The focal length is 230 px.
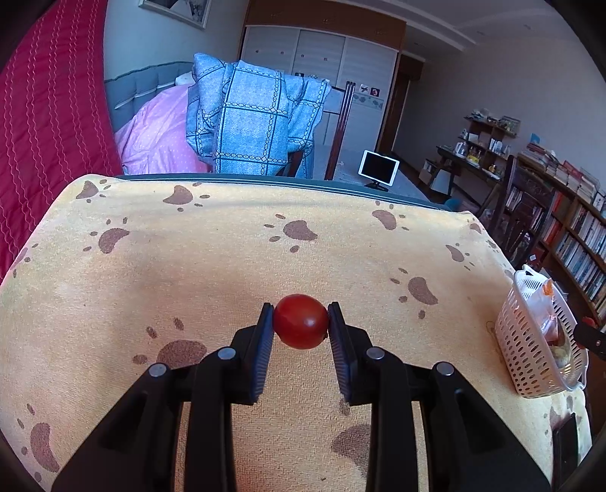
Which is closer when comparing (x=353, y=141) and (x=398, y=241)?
(x=398, y=241)

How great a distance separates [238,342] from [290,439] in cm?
8.7

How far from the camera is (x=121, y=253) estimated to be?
0.190 metres

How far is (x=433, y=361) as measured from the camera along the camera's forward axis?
16.8cm

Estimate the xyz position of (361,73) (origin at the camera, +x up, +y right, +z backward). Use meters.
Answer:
(2.661, 0.910, -2.677)

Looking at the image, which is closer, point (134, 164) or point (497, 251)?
point (497, 251)

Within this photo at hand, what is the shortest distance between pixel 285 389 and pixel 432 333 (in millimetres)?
151

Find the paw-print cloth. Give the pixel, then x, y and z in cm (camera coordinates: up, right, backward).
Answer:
(212, 265), at (-1.4, -8.5, -21.4)

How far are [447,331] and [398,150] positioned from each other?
5.312 metres

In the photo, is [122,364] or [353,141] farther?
[353,141]

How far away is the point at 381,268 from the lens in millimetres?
257

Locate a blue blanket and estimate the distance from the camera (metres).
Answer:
(254, 125), 0.493 metres

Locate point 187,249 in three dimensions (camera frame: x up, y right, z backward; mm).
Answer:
(0, -116, -220)

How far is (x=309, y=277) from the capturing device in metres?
0.225

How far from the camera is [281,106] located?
1.633 feet

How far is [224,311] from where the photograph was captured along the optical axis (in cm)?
17.9

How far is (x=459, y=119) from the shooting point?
7.889 feet

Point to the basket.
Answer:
[527,355]

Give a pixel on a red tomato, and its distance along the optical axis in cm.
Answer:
[300, 321], 10.7 cm

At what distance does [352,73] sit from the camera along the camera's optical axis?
2.701 m

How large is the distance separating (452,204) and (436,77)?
271.1 cm
